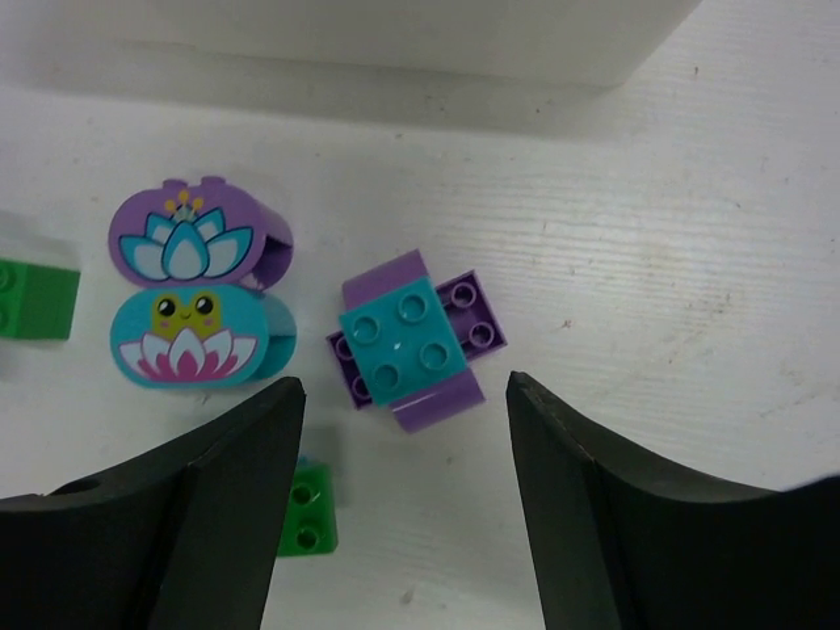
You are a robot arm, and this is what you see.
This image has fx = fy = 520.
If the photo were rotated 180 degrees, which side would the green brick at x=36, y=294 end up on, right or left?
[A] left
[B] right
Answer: [B] right
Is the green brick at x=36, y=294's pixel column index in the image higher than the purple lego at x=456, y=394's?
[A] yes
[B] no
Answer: [B] no
